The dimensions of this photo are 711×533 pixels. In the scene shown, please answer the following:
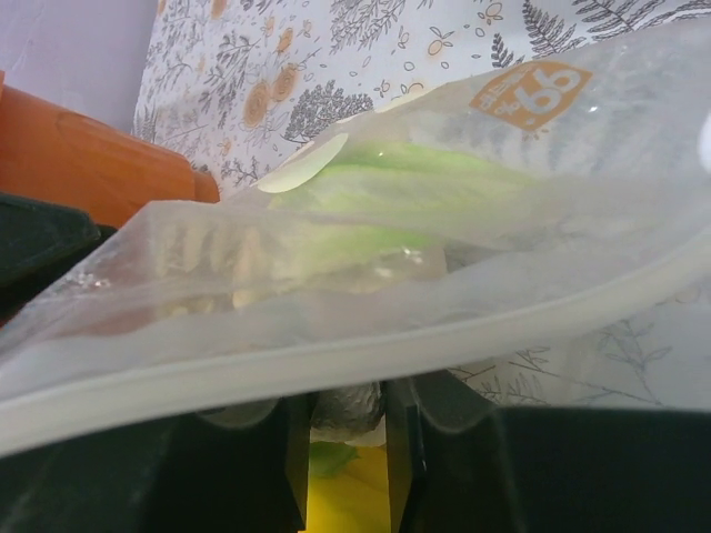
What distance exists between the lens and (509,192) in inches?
7.27

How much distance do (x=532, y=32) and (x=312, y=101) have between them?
15.9 cm

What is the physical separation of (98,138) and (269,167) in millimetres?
126

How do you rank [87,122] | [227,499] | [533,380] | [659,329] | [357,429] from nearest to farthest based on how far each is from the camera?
[227,499]
[357,429]
[659,329]
[533,380]
[87,122]

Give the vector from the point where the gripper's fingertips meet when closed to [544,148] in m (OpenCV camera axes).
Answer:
(0.079, -0.070, 0.029)

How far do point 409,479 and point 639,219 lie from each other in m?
0.12

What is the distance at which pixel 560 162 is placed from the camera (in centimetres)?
17.3

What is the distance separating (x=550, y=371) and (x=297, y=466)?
107mm

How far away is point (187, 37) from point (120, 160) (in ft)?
0.90

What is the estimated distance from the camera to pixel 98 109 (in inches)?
25.26

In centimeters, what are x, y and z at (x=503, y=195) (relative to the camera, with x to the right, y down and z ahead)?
(6.3, -3.2, 18.6)

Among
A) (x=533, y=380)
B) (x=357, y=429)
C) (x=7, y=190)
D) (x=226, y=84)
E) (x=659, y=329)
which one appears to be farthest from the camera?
(x=226, y=84)

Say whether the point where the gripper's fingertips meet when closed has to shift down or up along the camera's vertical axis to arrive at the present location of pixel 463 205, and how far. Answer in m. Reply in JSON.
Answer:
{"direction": "up", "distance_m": 0.048}

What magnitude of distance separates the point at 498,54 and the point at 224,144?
0.893 ft

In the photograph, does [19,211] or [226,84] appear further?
[226,84]

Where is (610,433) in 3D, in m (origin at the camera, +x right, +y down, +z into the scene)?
(0.019, 0.012, 0.033)

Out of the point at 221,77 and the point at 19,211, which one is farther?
the point at 221,77

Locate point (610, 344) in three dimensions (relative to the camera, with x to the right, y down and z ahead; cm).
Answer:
(8.9, 2.6, 15.2)

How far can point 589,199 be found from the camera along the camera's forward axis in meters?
0.16

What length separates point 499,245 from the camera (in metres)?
0.18

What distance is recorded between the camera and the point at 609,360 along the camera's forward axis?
151 millimetres

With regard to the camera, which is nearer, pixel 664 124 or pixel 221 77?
pixel 664 124

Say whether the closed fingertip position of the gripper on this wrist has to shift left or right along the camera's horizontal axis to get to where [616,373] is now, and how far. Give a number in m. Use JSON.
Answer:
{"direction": "right", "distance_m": 0.091}

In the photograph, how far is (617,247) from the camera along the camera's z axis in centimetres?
15.4

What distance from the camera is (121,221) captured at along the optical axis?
12.56 inches

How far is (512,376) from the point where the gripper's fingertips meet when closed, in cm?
7.3

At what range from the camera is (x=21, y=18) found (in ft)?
1.86
